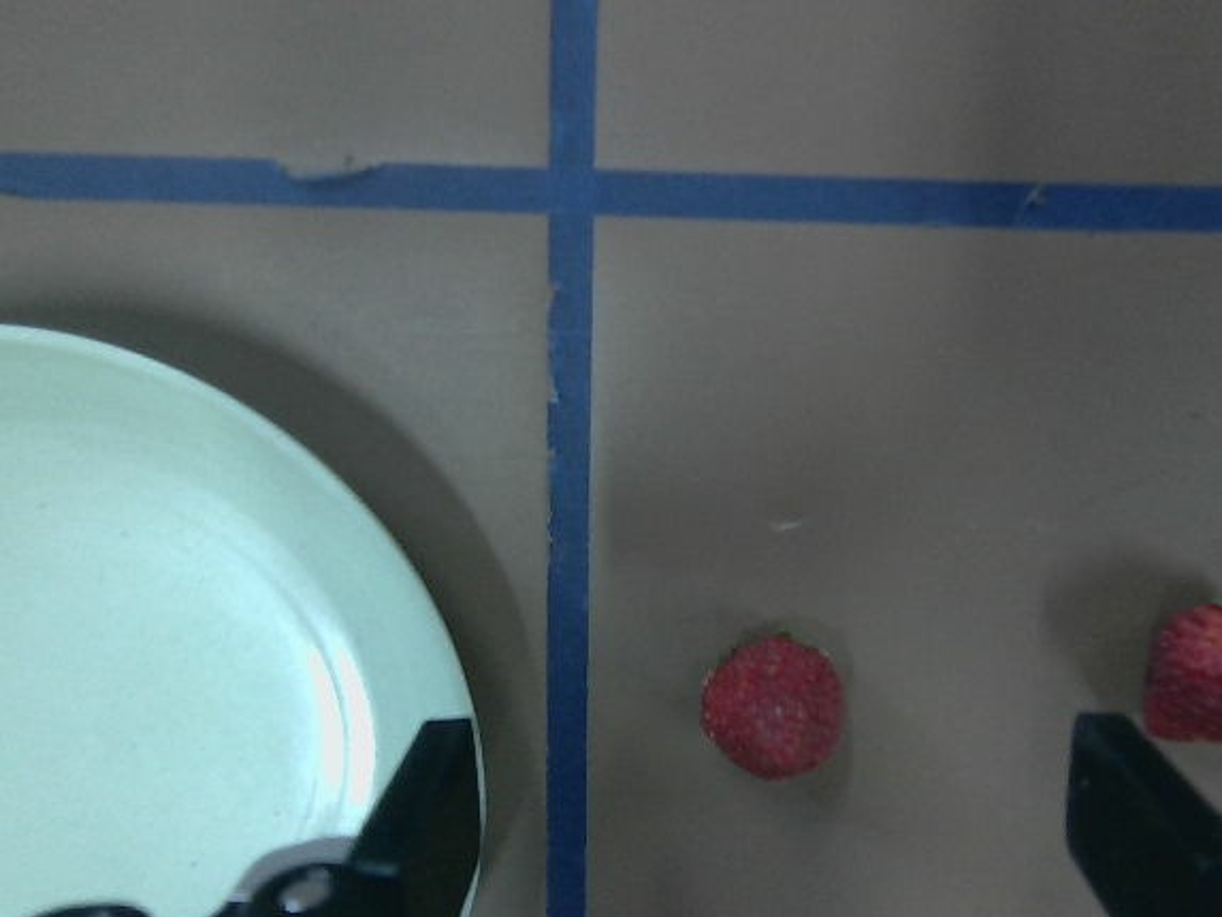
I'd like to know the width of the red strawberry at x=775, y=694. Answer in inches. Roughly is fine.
1

